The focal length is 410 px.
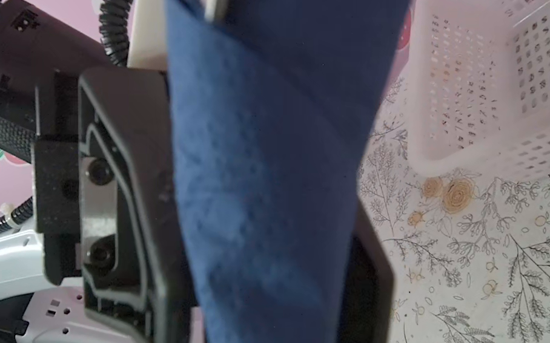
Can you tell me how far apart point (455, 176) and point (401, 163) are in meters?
0.097

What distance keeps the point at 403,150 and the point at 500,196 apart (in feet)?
0.557

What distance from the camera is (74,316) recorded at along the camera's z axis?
38.0 cm

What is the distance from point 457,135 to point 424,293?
152 mm

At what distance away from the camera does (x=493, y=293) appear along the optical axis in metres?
0.359

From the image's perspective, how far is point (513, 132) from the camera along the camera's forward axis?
0.291 metres

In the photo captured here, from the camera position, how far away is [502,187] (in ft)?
1.316

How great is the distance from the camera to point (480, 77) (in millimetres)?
453

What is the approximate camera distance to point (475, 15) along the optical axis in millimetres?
477

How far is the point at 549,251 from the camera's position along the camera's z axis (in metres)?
0.335

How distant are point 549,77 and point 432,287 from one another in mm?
221

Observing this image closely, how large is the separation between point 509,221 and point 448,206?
0.075 m

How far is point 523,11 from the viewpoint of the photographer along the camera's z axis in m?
0.470

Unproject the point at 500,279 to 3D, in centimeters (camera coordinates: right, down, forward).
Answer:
(19.6, 8.9, 36.0)

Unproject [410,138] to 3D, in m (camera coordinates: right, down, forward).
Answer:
(0.121, -0.027, 0.376)

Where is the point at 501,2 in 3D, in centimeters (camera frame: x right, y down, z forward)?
(24.7, -17.2, 47.0)

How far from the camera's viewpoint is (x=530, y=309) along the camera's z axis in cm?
32.6
